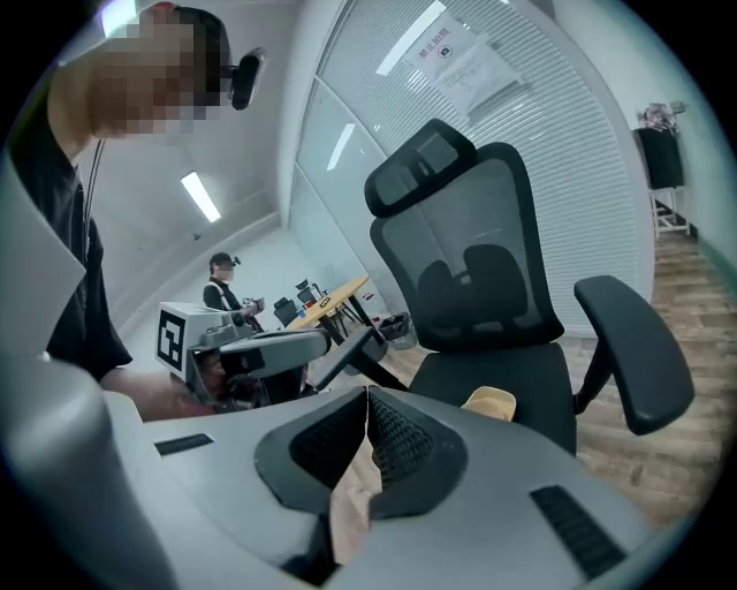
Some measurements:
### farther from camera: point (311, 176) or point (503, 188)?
Point (311, 176) sits farther back.

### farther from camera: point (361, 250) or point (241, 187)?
Point (241, 187) sits farther back.

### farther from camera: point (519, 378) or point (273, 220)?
Point (273, 220) sits farther back.

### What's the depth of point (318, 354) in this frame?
0.15 metres.

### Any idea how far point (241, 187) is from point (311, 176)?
Around 1.65 metres.

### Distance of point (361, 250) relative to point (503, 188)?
approx 1.64 metres

